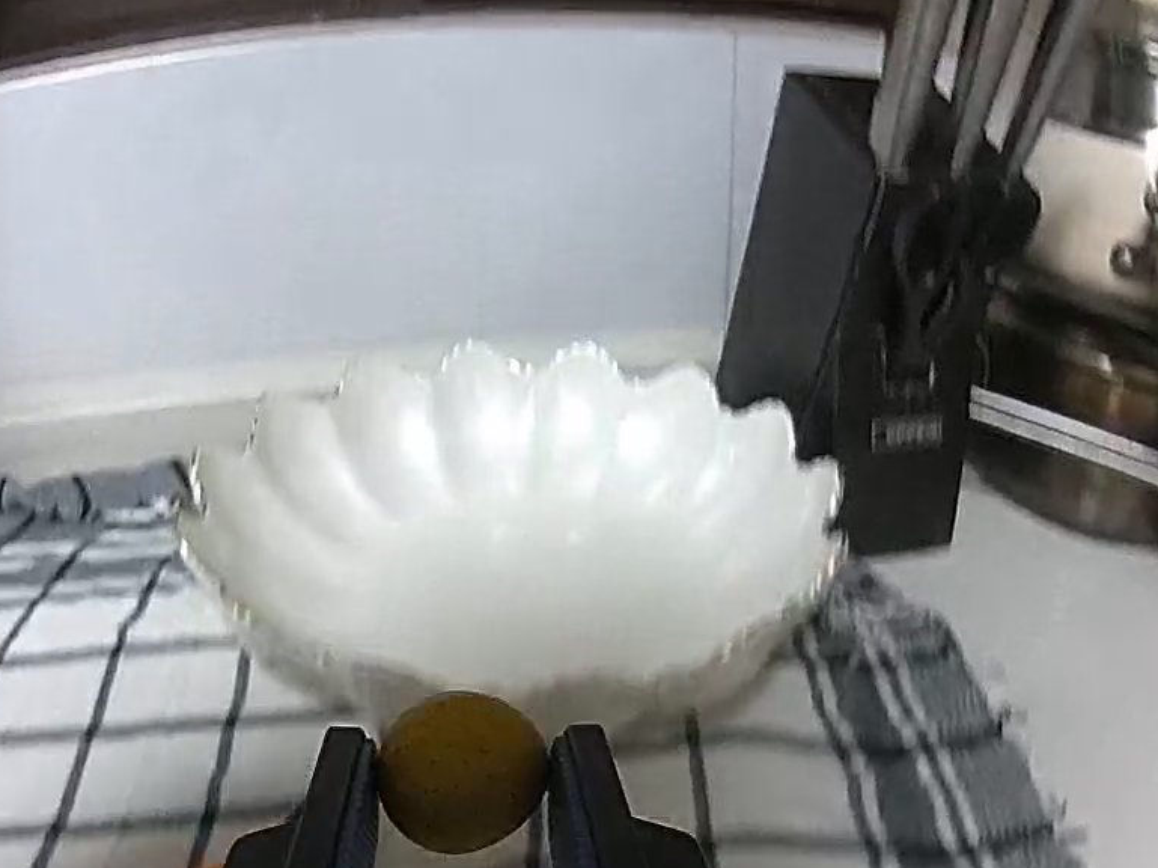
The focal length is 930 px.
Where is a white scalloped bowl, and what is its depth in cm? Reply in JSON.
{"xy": [586, 543], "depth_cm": 45.6}
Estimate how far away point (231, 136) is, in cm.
48.5
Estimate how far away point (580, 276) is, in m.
0.555
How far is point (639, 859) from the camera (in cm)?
8.8
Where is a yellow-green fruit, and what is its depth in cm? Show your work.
Pixel: (461, 760)
Opposite edges: (401, 831), (519, 712)
Span in pixels = √((519 - 401)² + (831 - 712)²) = 168 px
Real span ≈ 2.2 cm
Depth = focal length · real span / span in pixels = 930 · 2.2 / 168 = 12.2 cm
